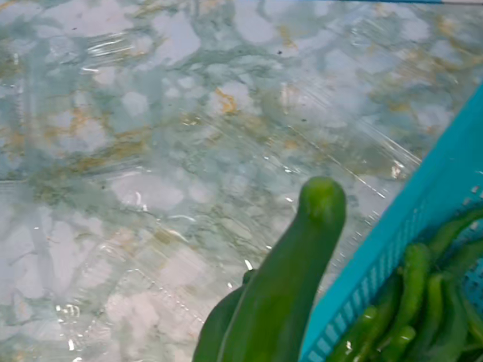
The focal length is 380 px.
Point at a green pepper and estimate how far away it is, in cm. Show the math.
Location: (259, 349)
Edge pixels: (221, 344), (297, 361)
Size in pixels = √((297 − 221)² + (361 − 344)²) = 78 px
Real size ≈ 1.6 cm
Depth = focal length × real size ÷ size in pixels = 380 × 1.6 ÷ 78 = 7.8 cm
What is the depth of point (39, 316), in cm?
39.1
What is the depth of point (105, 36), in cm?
47.3
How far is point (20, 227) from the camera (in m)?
0.420
